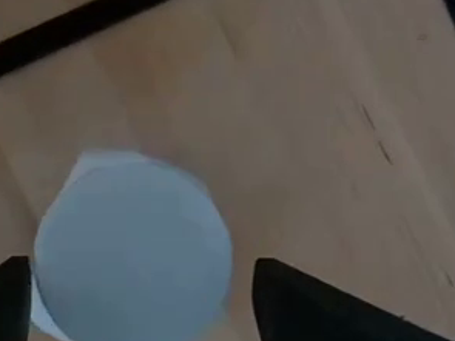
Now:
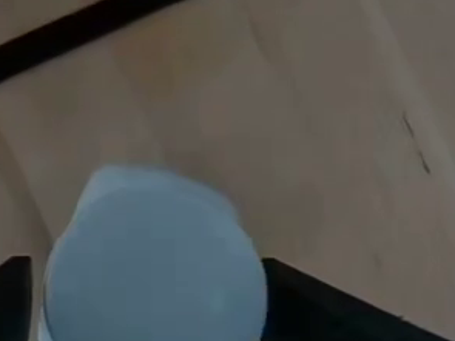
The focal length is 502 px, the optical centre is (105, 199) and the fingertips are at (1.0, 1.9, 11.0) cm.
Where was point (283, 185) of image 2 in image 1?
[256, 177]
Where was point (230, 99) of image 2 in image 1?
[205, 98]
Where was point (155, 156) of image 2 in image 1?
[136, 152]
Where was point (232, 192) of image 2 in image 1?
[209, 184]
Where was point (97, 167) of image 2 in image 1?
[79, 154]
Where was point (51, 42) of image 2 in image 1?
[36, 44]
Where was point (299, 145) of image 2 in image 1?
[271, 140]
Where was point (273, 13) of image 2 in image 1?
[243, 17]
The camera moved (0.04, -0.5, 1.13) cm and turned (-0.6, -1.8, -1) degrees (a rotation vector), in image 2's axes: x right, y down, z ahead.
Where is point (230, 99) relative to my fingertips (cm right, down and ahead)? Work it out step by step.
Match in image 1: (205, 98)
Lens distortion: small
Corrected for the turn = (205, 98) rotated by (0.6, 1.8, 1) degrees = (224, 94)
Parallax in x = 224 - 230 = -6 px, too small to triangulate
Depth by eye ≈ 17.4 cm
Right of the camera = (x - centre x) · depth / focal length = (230 - 105) · 17.4 / 502 = 4.3 cm
Down from the camera = (y - centre y) · depth / focal length = (99 - 199) · 17.4 / 502 = -3.5 cm
Offset = (right, down, depth) - fingertips = (4.3, -3.5, 17.4) - (1.0, 1.9, 11.0) = (3.3, -5.4, 6.4) cm
Between the fingers? no
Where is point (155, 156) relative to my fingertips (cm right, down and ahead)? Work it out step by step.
Match in image 1: (136, 152)
Lens distortion: small
Corrected for the turn = (136, 152) rotated by (0.6, 1.8, 1) degrees = (153, 147)
Parallax in y = 147 - 156 = -9 px, too small to triangulate
Depth by eye ≈ 17.3 cm
Right of the camera = (x - centre x) · depth / focal length = (155 - 105) · 17.3 / 502 = 1.7 cm
Down from the camera = (y - centre y) · depth / focal length = (156 - 199) · 17.3 / 502 = -1.5 cm
Offset = (right, down, depth) - fingertips = (1.7, -1.5, 17.3) - (1.0, 1.9, 11.0) = (0.7, -3.4, 6.3) cm
Between the fingers? no
